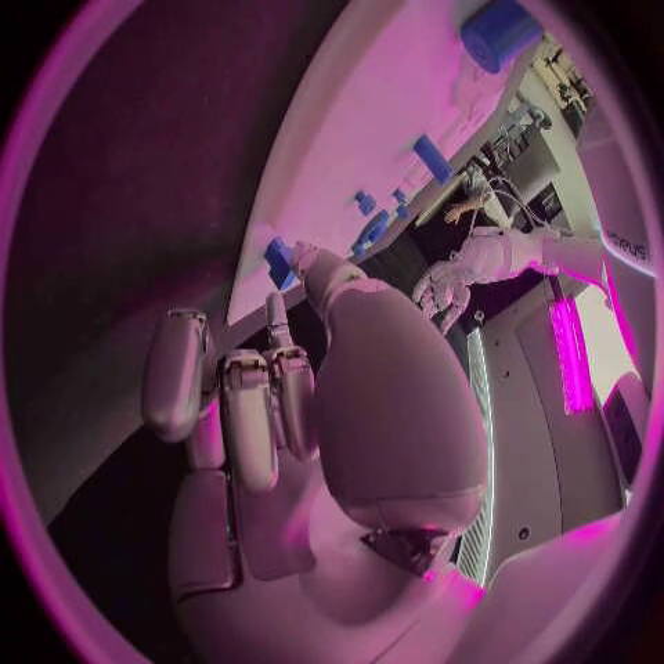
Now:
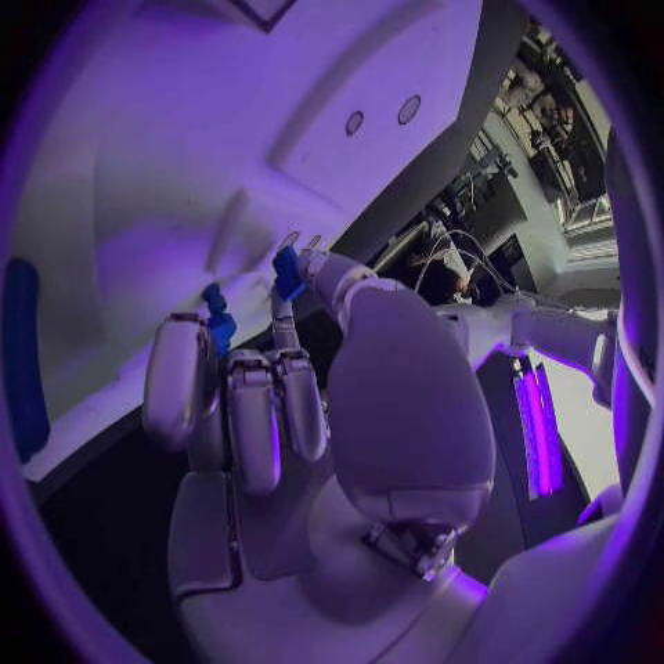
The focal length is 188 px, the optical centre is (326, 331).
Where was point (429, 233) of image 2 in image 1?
[470, 182]
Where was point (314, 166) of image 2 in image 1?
[447, 143]
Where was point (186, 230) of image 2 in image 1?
[416, 157]
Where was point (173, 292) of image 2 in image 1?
[396, 182]
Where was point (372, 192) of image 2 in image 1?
[454, 153]
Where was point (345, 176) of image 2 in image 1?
[451, 146]
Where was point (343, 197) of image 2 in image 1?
[446, 155]
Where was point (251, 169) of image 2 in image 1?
[436, 142]
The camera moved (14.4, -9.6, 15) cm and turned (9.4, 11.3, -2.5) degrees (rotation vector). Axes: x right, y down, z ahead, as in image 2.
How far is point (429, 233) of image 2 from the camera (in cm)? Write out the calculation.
Match in image 1: (470, 182)
Lens distortion: too large to triangulate
Estimated depth: about 134.6 cm
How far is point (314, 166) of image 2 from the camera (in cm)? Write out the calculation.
Match in image 1: (447, 143)
Lens distortion: too large to triangulate
Estimated depth: about 9.2 cm
